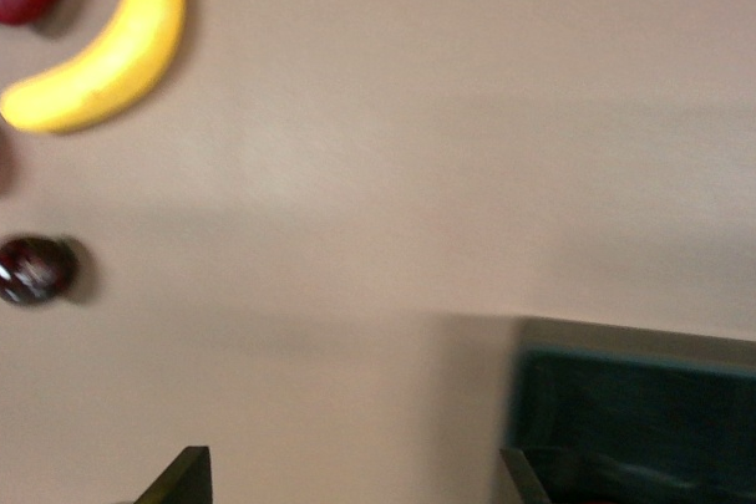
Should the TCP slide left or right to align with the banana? left
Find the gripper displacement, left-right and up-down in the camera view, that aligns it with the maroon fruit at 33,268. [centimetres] left 26.8 centimeters and up 6.2 centimeters
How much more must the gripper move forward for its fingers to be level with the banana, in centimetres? 20.7 centimeters
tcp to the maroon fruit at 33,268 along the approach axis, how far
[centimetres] 22.1 centimeters
